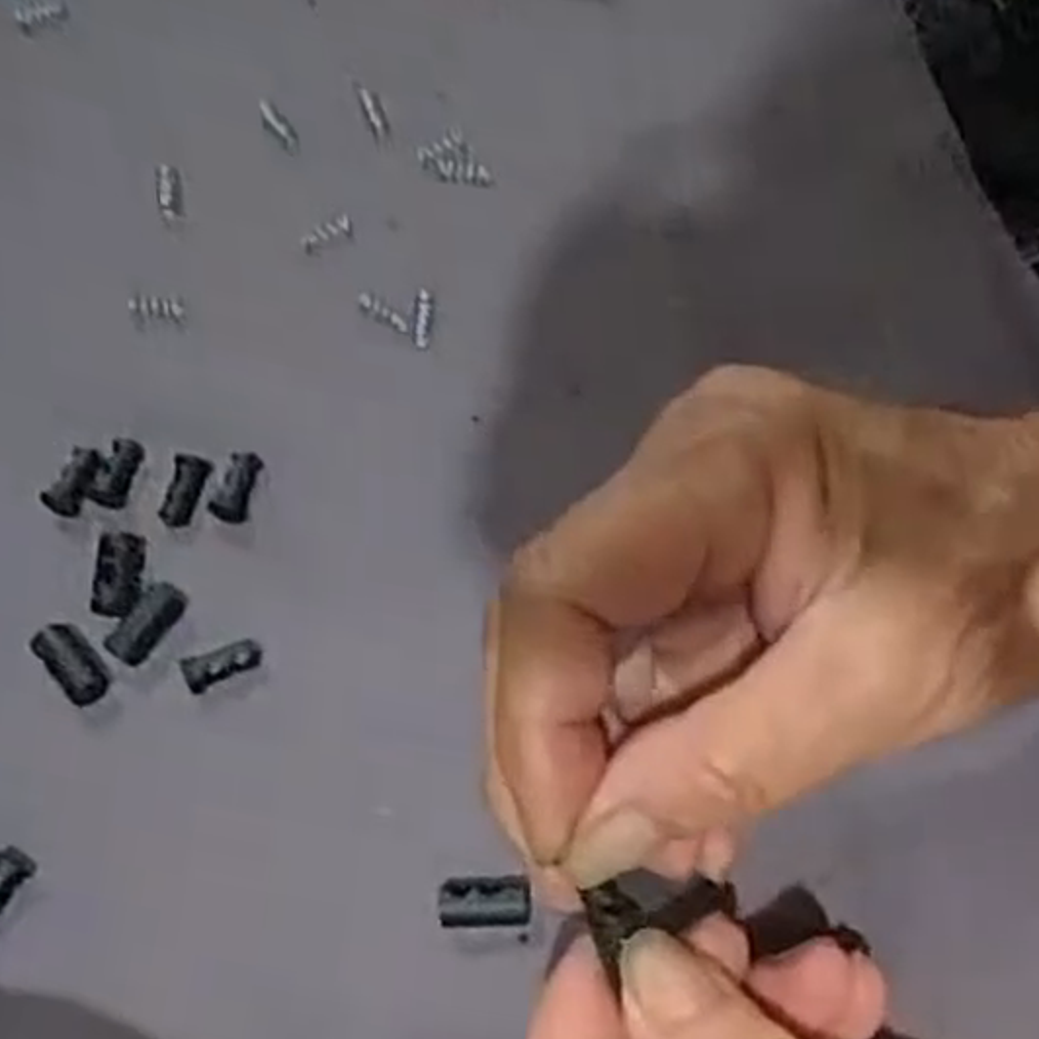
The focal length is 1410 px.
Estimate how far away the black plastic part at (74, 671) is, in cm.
31.1
